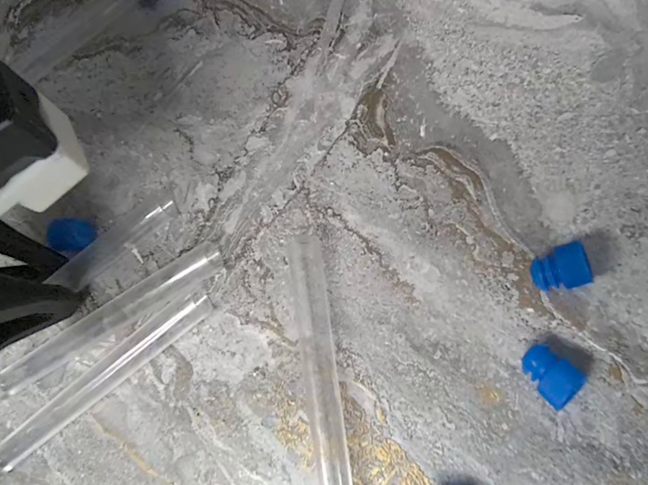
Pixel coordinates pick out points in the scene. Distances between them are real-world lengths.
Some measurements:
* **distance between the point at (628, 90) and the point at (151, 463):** 10.3 inches
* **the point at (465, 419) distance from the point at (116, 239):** 7.7 inches
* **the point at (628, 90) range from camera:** 9.2 inches
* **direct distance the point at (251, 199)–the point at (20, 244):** 4.5 inches
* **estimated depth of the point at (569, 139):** 9.4 inches
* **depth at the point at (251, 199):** 11.6 inches
